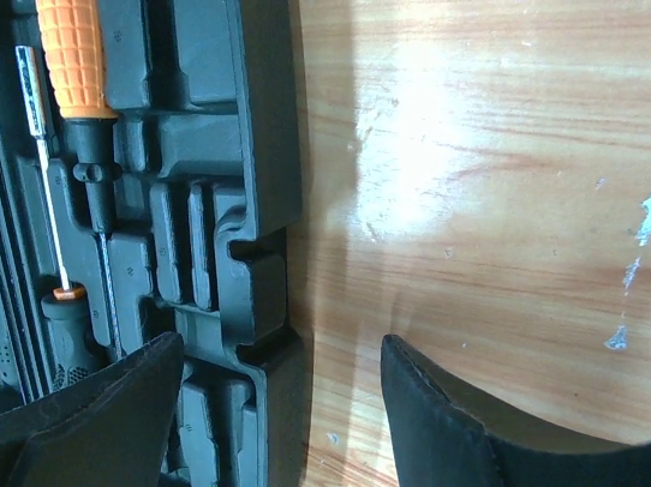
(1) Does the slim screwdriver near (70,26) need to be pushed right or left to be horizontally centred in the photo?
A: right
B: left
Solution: A
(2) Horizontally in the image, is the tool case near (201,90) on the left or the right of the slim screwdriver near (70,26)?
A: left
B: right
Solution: B
